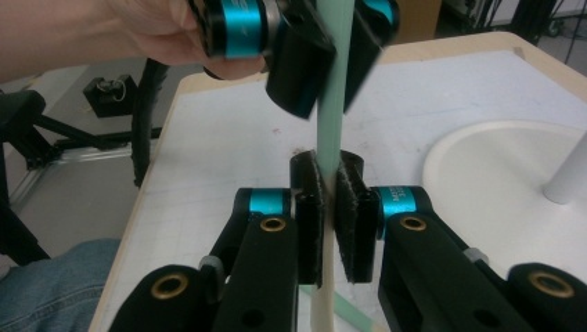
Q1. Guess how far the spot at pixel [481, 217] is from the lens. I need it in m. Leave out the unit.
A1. 0.240

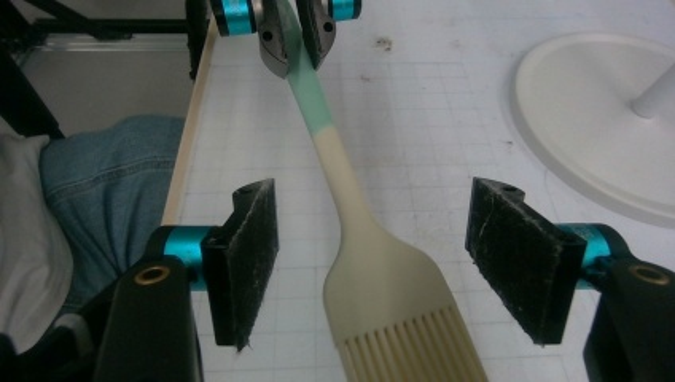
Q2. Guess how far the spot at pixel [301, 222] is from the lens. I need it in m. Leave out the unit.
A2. 0.243

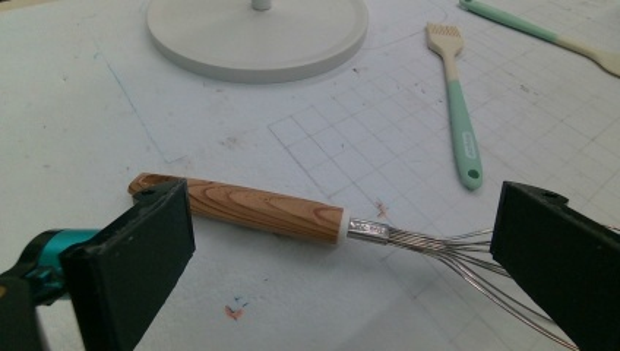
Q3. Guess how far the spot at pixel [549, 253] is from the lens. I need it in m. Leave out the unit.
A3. 0.078

